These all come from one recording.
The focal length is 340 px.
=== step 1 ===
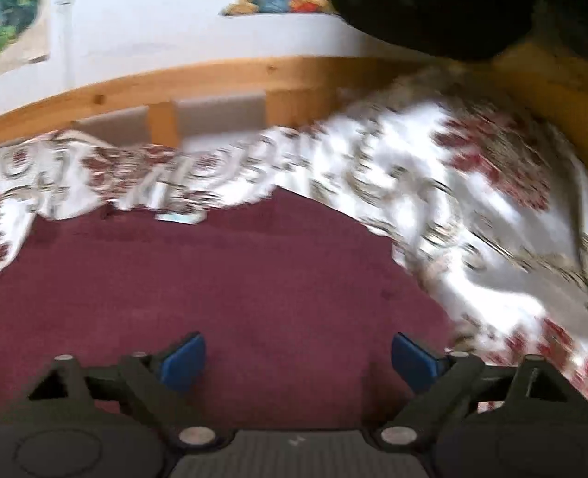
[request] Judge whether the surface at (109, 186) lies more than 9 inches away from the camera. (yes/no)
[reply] Yes.
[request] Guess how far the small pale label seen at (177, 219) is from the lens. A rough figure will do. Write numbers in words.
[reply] Thirteen inches.
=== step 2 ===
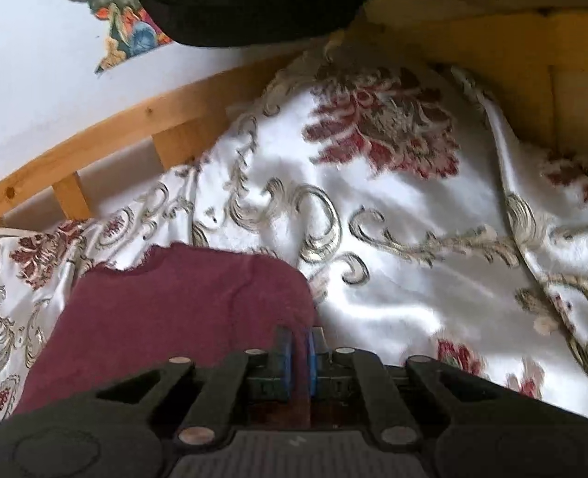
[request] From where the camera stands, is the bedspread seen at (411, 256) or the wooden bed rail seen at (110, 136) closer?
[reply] The bedspread.
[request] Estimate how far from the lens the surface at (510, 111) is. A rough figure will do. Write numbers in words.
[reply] Eleven inches.
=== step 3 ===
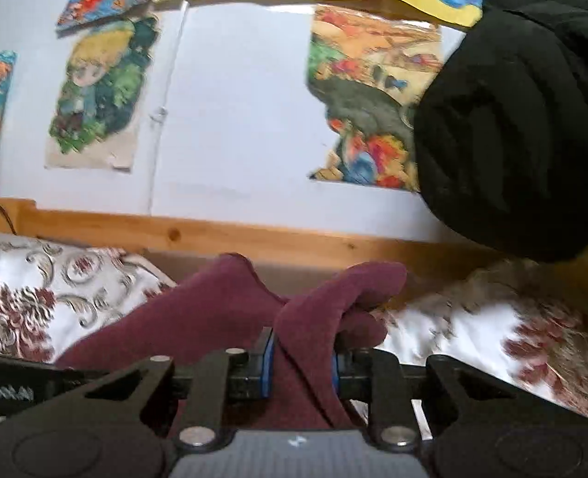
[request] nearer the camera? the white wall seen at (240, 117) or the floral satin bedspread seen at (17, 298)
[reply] The floral satin bedspread.
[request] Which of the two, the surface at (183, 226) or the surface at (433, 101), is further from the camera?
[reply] The surface at (183, 226).
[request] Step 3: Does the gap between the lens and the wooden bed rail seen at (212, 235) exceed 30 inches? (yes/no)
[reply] No.
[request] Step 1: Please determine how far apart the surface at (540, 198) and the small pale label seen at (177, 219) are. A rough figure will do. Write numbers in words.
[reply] Fifteen inches.
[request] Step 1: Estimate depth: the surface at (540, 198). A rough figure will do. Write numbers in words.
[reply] Eleven inches.
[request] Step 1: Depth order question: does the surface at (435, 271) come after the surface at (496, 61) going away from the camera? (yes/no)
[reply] No.
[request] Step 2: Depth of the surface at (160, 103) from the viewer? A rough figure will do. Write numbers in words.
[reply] Eighteen inches.
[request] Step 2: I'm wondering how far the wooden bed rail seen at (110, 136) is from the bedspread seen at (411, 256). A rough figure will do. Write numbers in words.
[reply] Eighteen inches.
